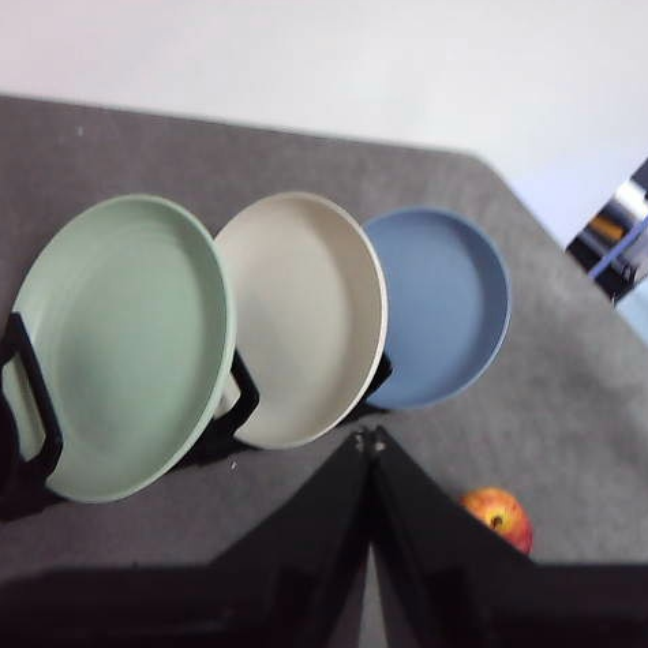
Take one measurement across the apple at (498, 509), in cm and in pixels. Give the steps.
True size ≈ 6.1 cm
Opposite edges: (472, 490), (533, 535)
Size in pixels = √((533 − 472)² + (535 − 490)²) = 76 px
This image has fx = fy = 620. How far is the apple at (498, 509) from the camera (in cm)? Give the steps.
Depth = focal length × true size / size in pixels = 620 × 6.1 / 76 = 49.8 cm
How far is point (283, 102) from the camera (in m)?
0.857
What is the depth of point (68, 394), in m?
0.431
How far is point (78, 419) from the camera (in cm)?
42.2
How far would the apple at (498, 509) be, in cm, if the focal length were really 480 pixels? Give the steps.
Depth = focal length × true size / size in pixels = 480 × 6.1 / 76 = 38.5 cm
